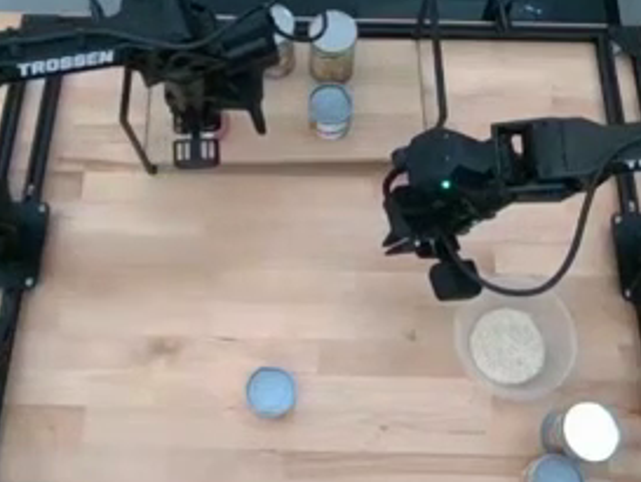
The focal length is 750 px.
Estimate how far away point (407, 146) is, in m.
0.87
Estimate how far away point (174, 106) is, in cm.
90.4
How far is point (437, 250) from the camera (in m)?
0.83
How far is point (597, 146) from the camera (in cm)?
70.8
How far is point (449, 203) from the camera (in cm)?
80.7
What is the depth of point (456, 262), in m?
0.82
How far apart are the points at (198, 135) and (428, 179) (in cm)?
30.6
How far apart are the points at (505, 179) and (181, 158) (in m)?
0.38
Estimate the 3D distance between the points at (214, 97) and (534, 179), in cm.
37.1
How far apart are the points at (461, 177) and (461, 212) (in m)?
0.07
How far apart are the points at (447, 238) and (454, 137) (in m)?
0.16
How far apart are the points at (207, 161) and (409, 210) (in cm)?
25.5
